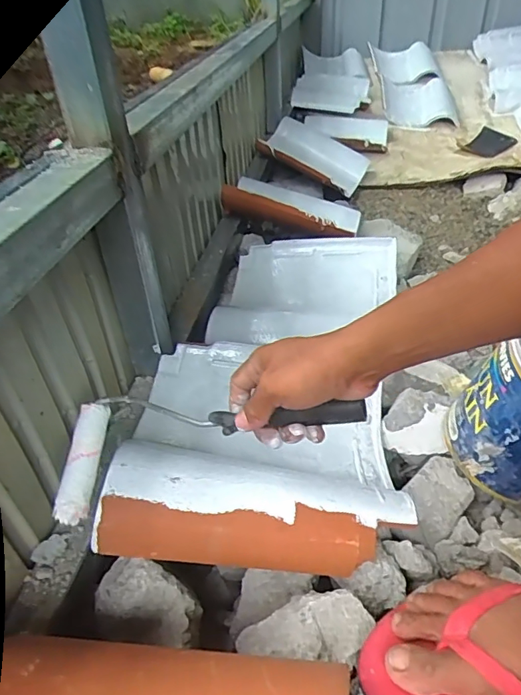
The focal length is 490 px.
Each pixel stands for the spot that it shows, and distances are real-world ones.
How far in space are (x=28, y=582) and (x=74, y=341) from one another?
258 millimetres

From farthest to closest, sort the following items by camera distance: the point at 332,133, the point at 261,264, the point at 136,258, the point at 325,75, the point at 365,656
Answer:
the point at 325,75
the point at 332,133
the point at 261,264
the point at 136,258
the point at 365,656

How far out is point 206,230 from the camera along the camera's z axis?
111.6 cm

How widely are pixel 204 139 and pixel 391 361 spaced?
3.853ft

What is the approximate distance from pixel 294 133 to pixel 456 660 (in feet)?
5.355

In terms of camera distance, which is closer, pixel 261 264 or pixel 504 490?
pixel 504 490

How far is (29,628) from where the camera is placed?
0.469 metres

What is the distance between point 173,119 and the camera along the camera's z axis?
694mm

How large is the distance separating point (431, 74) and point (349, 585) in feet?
8.282

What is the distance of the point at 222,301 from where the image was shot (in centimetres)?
105.3

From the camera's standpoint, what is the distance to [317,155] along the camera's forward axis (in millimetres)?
1638

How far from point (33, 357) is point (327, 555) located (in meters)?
0.355

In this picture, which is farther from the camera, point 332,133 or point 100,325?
point 332,133

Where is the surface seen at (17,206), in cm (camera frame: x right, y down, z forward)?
(-20.5, -11.9, 41.7)

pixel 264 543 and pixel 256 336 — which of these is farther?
pixel 256 336

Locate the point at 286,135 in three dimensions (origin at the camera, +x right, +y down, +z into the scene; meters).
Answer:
(0.088, -0.709, 1.648)

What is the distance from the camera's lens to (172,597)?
48.0cm

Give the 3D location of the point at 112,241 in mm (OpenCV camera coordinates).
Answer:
(-176, -126, 587)

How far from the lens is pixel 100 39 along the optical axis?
1.636ft

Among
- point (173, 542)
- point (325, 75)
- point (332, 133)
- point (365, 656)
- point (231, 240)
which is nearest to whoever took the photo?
point (365, 656)

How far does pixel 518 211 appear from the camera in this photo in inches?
56.98

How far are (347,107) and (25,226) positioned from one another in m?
2.016

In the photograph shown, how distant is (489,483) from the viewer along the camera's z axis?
1.937 feet
